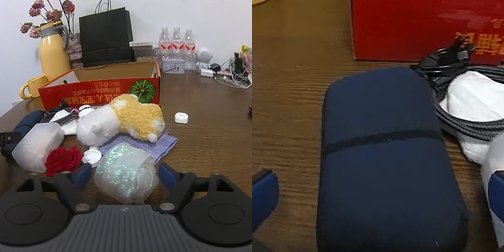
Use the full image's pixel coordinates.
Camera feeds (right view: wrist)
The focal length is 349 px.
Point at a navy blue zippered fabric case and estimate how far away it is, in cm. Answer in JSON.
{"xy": [389, 166], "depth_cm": 17.5}
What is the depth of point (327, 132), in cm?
20.3
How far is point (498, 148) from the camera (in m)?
0.175
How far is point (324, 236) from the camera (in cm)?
15.1
